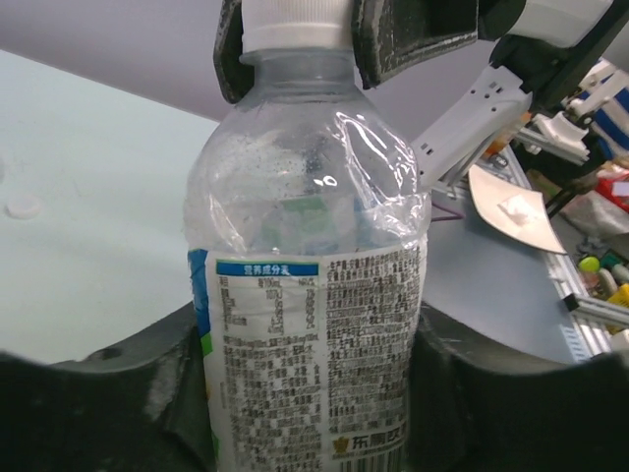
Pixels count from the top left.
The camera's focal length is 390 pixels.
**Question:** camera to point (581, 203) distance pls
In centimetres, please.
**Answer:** 272.9 centimetres.

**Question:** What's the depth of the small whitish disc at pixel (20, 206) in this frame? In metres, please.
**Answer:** 0.456 metres.

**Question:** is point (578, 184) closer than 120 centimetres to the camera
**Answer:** No.

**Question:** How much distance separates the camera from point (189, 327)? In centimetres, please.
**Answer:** 9.5 centimetres.

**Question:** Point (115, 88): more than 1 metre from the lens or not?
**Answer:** No.

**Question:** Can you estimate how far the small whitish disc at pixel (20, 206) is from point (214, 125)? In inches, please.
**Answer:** 13.2 inches.

